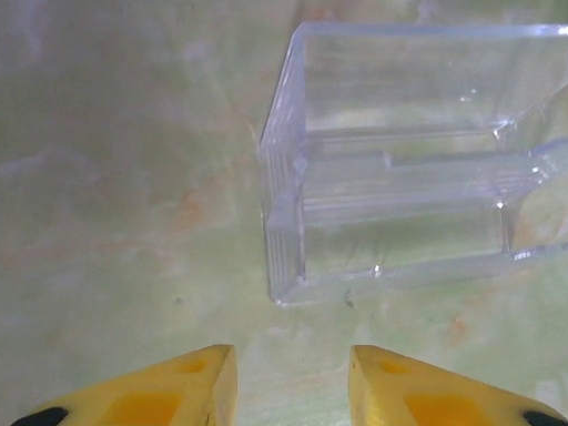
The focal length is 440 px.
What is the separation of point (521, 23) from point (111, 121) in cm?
17.7

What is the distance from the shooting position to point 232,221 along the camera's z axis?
16.5 centimetres

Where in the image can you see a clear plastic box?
[443,160]

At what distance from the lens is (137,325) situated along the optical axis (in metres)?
0.159

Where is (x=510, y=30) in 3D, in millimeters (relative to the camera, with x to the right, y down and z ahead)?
(96, -77, 180)

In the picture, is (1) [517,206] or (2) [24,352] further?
(1) [517,206]

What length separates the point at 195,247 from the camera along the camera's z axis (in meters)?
0.162

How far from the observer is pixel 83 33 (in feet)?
0.499

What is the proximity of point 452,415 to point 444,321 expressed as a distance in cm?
12.0

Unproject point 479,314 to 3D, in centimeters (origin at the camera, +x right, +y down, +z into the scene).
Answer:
(8.5, 4.4, 18.7)

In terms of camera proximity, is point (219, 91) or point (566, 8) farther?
point (566, 8)

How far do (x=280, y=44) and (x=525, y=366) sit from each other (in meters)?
0.174

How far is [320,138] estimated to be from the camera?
17.0 centimetres

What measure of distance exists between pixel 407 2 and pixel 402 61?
0.025m

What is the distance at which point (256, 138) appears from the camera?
0.166 meters

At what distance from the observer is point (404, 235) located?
0.179 m

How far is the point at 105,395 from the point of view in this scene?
0.070 m
